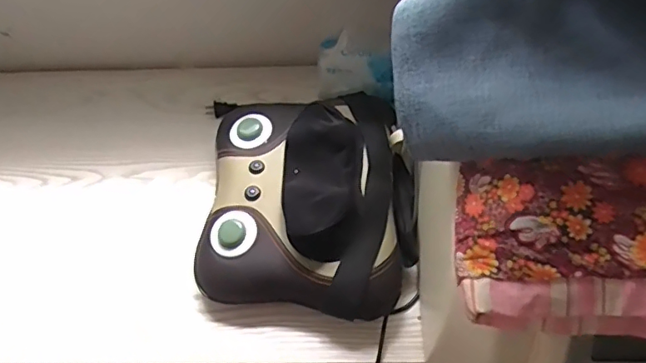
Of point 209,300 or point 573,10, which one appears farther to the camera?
point 209,300

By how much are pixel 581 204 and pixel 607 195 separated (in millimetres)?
21

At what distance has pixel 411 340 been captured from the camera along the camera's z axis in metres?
0.682

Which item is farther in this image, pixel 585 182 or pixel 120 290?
pixel 120 290

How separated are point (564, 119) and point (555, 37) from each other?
0.075 metres

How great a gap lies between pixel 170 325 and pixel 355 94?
18.26 inches

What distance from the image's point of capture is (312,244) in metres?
0.654

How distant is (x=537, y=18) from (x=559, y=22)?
0.017 metres

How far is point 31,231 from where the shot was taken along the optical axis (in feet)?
2.727

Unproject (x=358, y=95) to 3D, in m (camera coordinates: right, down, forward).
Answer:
(0.055, -0.133, 0.836)

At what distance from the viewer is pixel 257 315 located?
2.294 ft

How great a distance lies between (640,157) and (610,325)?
139 millimetres

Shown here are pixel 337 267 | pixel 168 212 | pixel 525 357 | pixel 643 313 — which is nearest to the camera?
pixel 643 313

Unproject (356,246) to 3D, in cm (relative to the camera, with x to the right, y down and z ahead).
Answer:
(4.1, 7.9, 65.8)

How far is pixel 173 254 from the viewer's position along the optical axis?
33.48 inches

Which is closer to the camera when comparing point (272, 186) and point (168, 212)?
point (272, 186)

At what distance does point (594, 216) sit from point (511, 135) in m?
0.095

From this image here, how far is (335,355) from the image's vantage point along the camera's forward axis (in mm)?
671

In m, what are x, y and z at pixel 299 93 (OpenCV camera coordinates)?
(-0.040, -0.150, 0.923)

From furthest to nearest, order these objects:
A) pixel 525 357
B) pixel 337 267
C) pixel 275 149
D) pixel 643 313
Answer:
pixel 275 149, pixel 337 267, pixel 525 357, pixel 643 313

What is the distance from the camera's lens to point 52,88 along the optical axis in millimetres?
974

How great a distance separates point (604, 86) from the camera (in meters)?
0.438

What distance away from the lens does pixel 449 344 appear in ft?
1.871
